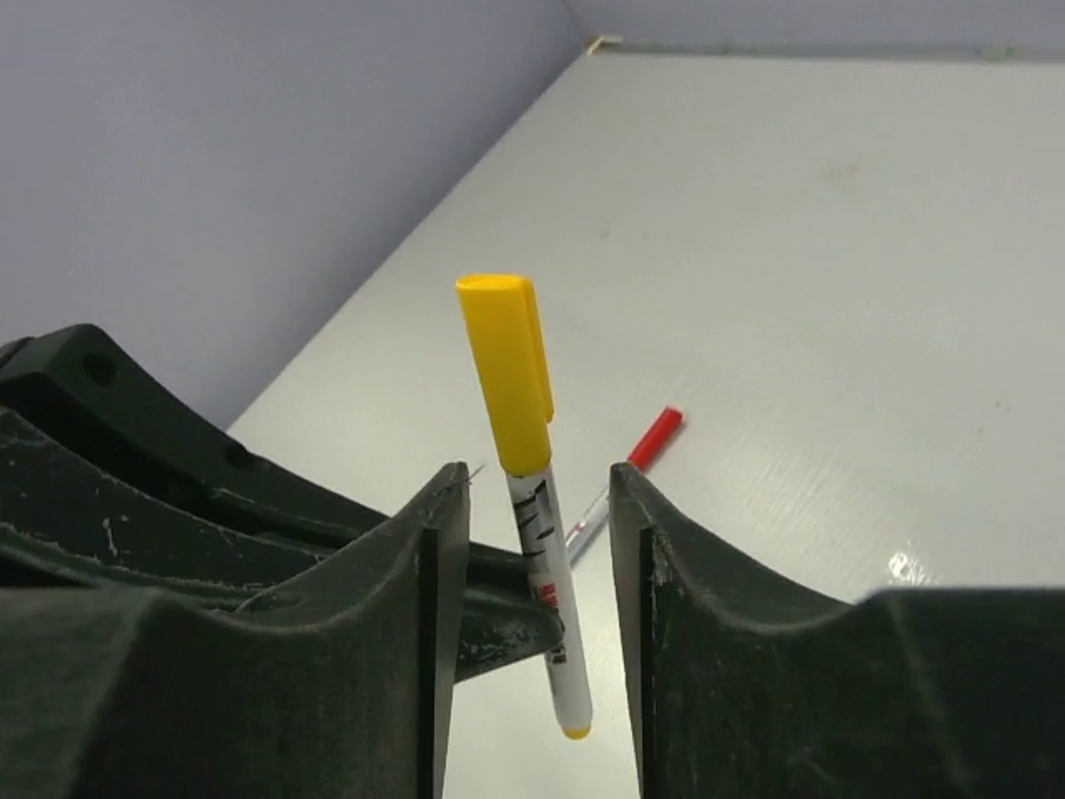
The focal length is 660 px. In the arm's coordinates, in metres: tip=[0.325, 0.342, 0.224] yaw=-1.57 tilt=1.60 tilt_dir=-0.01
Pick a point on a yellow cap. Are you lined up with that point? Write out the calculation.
Yellow cap: at (508, 373)
Spot straight below the gripper: (758, 710)
Offset right in the image ≈ 0.014 m, ignoring height (the point only appears left of the landing spot because of the viewpoint)
Offset up in the image ≈ -0.006 m, ignoring height (the point only appears above the landing spot because of the viewpoint)
Image right, in the arm's axes = (cos(yaw), sin(yaw)) = (cos(-1.57), sin(-1.57)) = (0.001, -1.000)
Image up, in the arm's axes = (-sin(yaw), cos(yaw)) = (1.000, 0.001)
Move = offset right · image right + offset up · image up = 0.014 · (0.001, -1.000) + (-0.006) · (1.000, 0.001) = (-0.006, -0.014) m
Goal = tip + move = (0.325, 0.342) + (-0.006, -0.014) = (0.319, 0.328) m
Distance to move = √((-0.006)² + (-0.014)²) = 0.015 m
Lined up (within 0.02 m)? 0.015 < 0.02, so yes
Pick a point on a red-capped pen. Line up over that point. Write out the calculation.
Red-capped pen: at (648, 441)
Spot straight below the gripper: (758, 710)
Offset right in the image ≈ -0.029 m
Offset up in the image ≈ 0.148 m
Image right, in the arm's axes = (cos(yaw), sin(yaw)) = (cos(-1.57), sin(-1.57)) = (0.001, -1.000)
Image up, in the arm's axes = (-sin(yaw), cos(yaw)) = (1.000, 0.001)
Move = offset right · image right + offset up · image up = -0.029 · (0.001, -1.000) + 0.148 · (1.000, 0.001) = (0.148, 0.029) m
Goal = tip + move = (0.325, 0.342) + (0.148, 0.029) = (0.473, 0.371) m
Distance to move = √(0.148² + 0.029²) = 0.151 m
Lined up already (within 0.02 m)? 0.151 ≥ 0.02, so no
